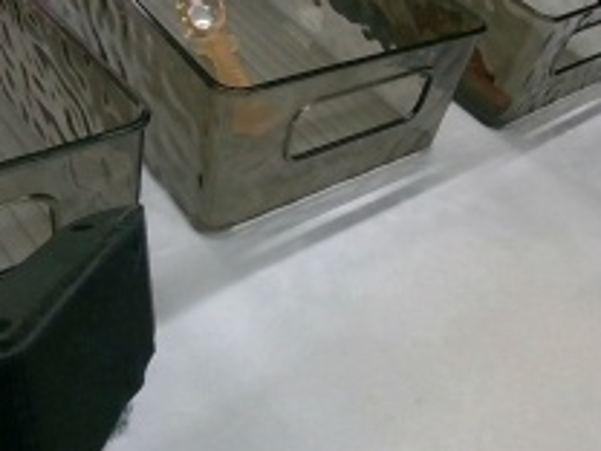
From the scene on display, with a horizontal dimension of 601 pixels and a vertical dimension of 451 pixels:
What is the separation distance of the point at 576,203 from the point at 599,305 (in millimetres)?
71

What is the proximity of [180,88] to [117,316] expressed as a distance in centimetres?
16.6

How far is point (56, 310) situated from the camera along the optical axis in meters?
0.068

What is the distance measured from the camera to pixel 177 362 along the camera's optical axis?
0.228 metres

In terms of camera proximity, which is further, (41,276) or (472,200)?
(472,200)

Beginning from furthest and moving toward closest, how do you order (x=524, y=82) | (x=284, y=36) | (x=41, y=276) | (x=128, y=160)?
(x=284, y=36)
(x=524, y=82)
(x=128, y=160)
(x=41, y=276)

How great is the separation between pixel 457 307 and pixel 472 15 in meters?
0.141

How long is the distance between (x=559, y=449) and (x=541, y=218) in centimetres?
13.0

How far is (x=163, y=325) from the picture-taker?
0.780 ft

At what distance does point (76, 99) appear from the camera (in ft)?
0.775

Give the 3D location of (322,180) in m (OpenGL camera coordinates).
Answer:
(0.011, 0.021, -0.294)

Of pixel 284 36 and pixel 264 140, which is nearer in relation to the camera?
pixel 264 140

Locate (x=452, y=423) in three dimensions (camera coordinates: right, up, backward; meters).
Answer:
(0.056, -0.073, -0.231)

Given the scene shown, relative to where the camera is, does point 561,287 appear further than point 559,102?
No

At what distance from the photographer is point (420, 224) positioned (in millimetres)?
301

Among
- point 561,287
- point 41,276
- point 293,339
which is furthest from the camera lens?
point 561,287

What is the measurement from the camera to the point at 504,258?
11.63 inches

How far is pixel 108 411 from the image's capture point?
8.4 centimetres

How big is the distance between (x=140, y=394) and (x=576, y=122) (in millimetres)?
319

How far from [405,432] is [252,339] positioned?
0.214ft

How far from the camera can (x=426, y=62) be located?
274mm

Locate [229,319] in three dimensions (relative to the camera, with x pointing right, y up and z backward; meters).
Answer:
(-0.027, -0.036, -0.245)

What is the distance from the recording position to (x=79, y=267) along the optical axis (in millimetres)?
74
